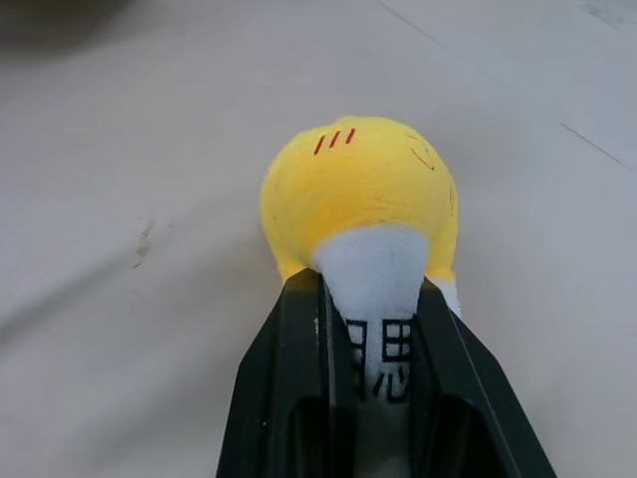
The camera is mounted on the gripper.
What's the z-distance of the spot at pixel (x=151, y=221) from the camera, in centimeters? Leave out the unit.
11.8
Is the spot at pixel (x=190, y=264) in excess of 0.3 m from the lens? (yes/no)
No.
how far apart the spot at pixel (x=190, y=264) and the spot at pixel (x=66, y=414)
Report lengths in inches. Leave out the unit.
1.8
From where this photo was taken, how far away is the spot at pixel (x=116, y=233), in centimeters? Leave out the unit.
11.4
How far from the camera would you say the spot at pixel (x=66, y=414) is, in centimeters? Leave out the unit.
9.0
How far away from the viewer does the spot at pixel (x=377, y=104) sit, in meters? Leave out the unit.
0.161
